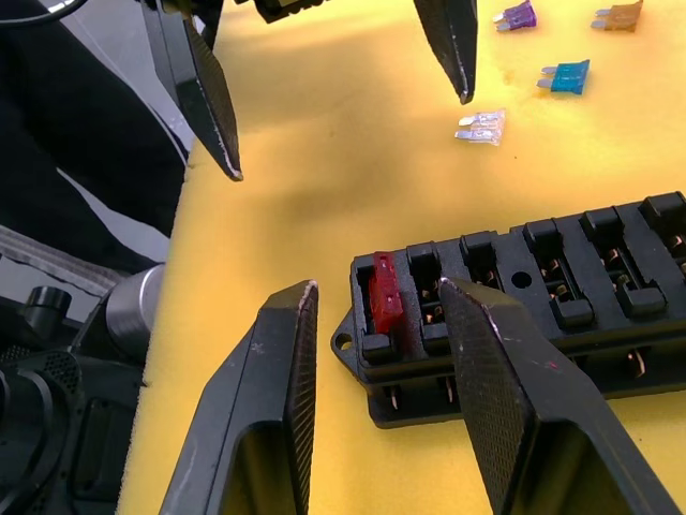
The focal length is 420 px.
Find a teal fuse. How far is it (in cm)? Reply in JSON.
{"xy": [568, 79], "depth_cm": 17.9}
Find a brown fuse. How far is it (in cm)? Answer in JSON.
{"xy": [625, 20], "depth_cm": 19.1}
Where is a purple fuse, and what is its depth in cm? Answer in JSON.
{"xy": [516, 20], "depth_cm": 21.1}
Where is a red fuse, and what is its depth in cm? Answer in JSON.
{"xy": [384, 290], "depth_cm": 11.0}
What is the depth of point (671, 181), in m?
0.146
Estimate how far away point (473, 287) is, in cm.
9.7
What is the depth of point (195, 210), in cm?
19.5
